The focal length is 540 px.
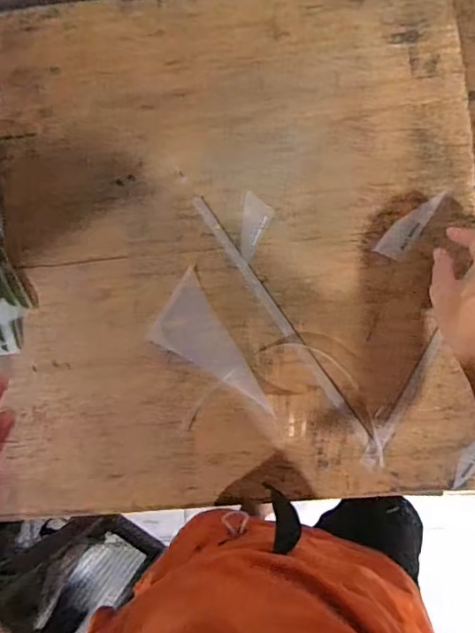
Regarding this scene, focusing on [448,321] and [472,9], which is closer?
[448,321]

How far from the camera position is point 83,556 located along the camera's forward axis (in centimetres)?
131.7

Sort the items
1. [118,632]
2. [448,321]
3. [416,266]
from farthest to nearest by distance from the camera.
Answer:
[416,266], [448,321], [118,632]

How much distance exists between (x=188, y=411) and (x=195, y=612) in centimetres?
28.2

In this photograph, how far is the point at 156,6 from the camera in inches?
26.39

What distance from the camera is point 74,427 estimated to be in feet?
2.146

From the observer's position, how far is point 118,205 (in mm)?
659

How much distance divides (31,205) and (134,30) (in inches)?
9.51

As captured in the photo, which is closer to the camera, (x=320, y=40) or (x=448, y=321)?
(x=448, y=321)

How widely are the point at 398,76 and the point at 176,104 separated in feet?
0.853

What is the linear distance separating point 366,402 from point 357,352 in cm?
5.8

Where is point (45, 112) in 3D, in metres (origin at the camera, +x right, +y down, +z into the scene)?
(-0.223, -0.241, 0.680)

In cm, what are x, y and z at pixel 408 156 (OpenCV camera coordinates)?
(19.7, -18.1, 60.5)

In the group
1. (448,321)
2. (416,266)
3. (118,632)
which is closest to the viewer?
(118,632)

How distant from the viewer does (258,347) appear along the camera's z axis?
0.622 metres

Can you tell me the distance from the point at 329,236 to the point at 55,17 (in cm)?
42.8

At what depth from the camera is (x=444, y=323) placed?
48.9 cm

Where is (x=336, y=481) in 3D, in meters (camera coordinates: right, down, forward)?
(0.115, 0.188, 0.598)

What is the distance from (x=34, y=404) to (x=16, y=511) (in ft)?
0.409

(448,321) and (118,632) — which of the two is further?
(448,321)

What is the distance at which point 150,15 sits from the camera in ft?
2.198

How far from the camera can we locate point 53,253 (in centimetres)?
66.2

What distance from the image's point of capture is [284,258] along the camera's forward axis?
2.049 feet
